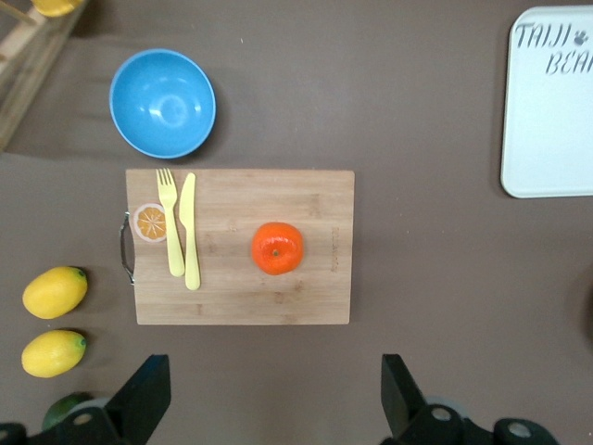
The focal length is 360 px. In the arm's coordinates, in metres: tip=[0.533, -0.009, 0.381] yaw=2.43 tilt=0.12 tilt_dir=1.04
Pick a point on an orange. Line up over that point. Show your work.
Orange: pixel (276, 243)
Where the gripper would land: (287, 217)
Offset right in the image ≈ -0.015 m
Offset up in the image ≈ -0.024 m
Image right, in the arm's axes = (cos(yaw), sin(yaw)) = (cos(2.43), sin(2.43)) = (-0.757, 0.653)
Image up, in the arm's axes = (-sin(yaw), cos(yaw)) = (-0.653, -0.757)
Move = offset right · image right + offset up · image up = -0.015 · (-0.757, 0.653) + (-0.024) · (-0.653, -0.757) = (0.027, 0.008) m
New position = tip + move = (0.533, -0.009) + (0.027, 0.008) = (0.560, -0.001) m
Length of the move = √(0.027² + 0.008²) = 0.028 m
Already lined up (within 0.02 m)? 0.028 ≥ 0.02, so no
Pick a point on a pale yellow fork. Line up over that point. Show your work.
Pale yellow fork: pixel (168, 190)
Where the gripper would land: (287, 217)
Offset right in the image ≈ -0.170 m
Offset up in the image ≈ 0.045 m
Image right, in the arm's axes = (cos(yaw), sin(yaw)) = (cos(2.43), sin(2.43)) = (-0.757, 0.653)
Image up, in the arm's axes = (-sin(yaw), cos(yaw)) = (-0.653, -0.757)
Move = offset right · image right + offset up · image up = -0.170 · (-0.757, 0.653) + 0.045 · (-0.653, -0.757) = (0.099, -0.145) m
New position = tip + move = (0.533, -0.009) + (0.099, -0.145) = (0.632, -0.154) m
Length of the move = √(0.099² + (-0.145)²) = 0.176 m
Already lined up (within 0.02 m)? 0.176 ≥ 0.02, so no
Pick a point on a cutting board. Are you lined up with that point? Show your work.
Cutting board: pixel (235, 199)
Where the gripper would land: (287, 217)
Offset right in the image ≈ -0.074 m
Offset up in the image ≈ 0.028 m
Image right, in the arm's axes = (cos(yaw), sin(yaw)) = (cos(2.43), sin(2.43)) = (-0.757, 0.653)
Image up, in the arm's axes = (-sin(yaw), cos(yaw)) = (-0.653, -0.757)
Move = offset right · image right + offset up · image up = -0.074 · (-0.757, 0.653) + 0.028 · (-0.653, -0.757) = (0.038, -0.070) m
New position = tip + move = (0.533, -0.009) + (0.038, -0.070) = (0.571, -0.079) m
Length of the move = √(0.038² + (-0.070)²) = 0.080 m
Lined up (within 0.02 m)? 0.080 ≥ 0.02, so no
